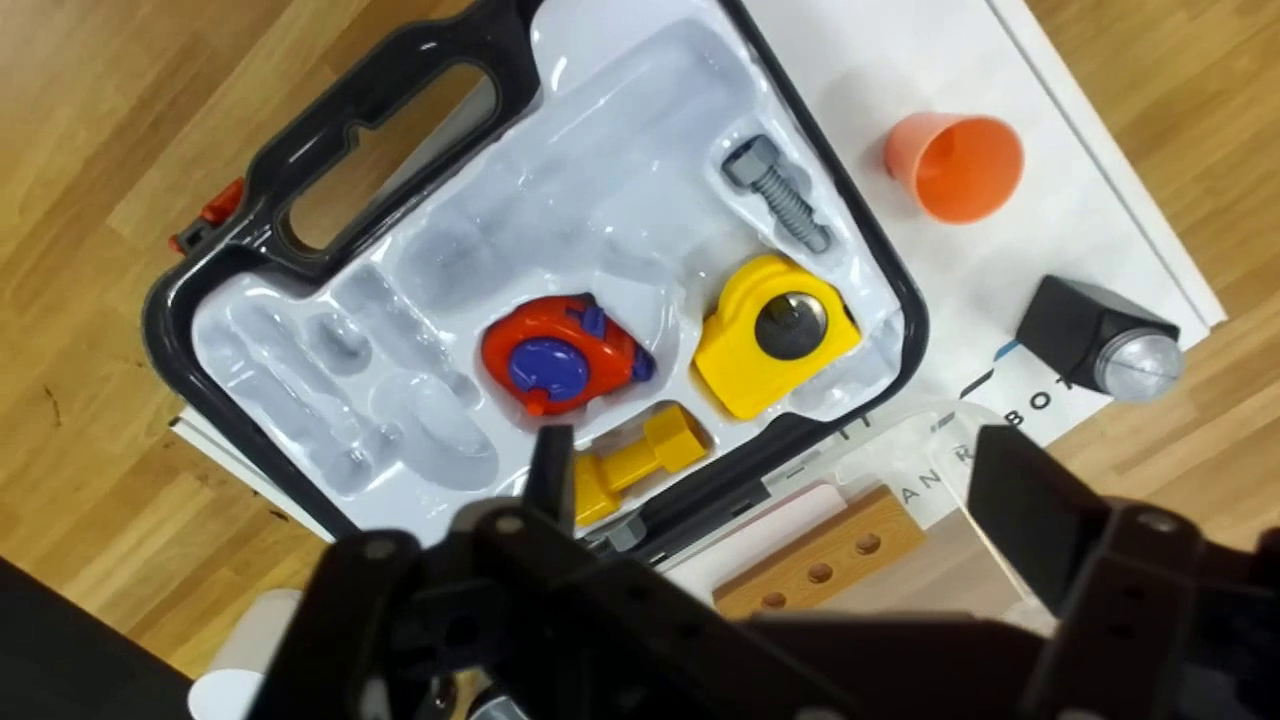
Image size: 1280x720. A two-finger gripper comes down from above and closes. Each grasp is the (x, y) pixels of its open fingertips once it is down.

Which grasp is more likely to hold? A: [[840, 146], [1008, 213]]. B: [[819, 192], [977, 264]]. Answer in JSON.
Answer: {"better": "A", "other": "slips"}

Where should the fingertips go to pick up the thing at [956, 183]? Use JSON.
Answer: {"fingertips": [[911, 241], [958, 83]]}

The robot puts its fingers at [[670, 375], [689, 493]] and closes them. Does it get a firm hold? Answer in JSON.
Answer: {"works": true}

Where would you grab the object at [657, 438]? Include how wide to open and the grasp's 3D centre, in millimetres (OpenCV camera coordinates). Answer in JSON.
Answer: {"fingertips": [[636, 458], [717, 414]], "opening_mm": 40, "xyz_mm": [15, 31, 311]}

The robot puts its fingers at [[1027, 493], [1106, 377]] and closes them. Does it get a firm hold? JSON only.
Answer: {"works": false, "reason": "finger_hits_object"}

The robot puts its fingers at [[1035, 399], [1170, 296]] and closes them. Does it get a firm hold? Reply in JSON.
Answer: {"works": true}

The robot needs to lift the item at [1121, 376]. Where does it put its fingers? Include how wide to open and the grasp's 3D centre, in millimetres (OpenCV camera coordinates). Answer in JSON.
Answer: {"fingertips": [[1059, 403], [1138, 282]], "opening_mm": 60, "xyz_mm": [199, -8, 320]}

